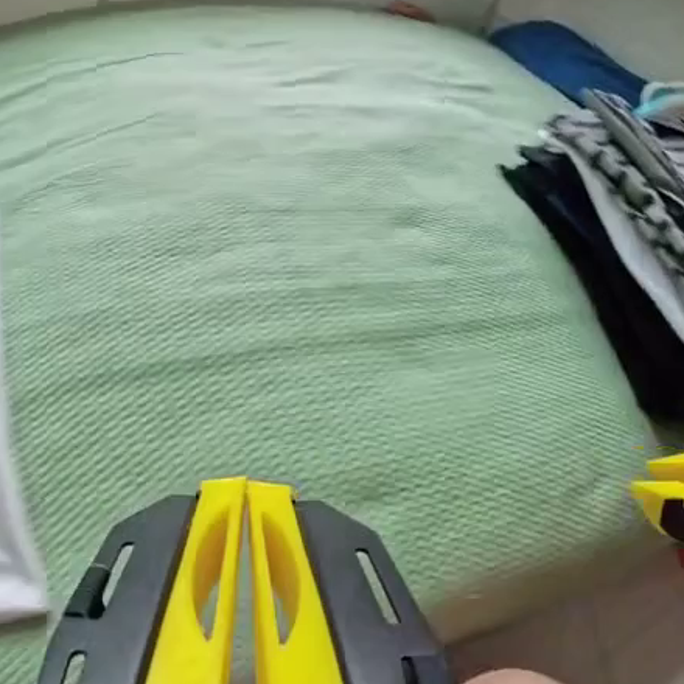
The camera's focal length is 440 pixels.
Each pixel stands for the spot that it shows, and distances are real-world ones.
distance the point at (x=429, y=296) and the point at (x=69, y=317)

approx 0.304m

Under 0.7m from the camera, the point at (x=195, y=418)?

Yes.

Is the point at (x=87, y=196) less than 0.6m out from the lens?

Yes.

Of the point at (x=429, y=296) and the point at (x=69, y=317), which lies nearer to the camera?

the point at (x=69, y=317)

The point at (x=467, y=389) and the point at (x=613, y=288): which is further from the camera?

the point at (x=613, y=288)

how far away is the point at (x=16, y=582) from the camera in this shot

About 0.185m from the camera.

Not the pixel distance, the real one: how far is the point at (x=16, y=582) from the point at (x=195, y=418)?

That's roughly 0.161m.

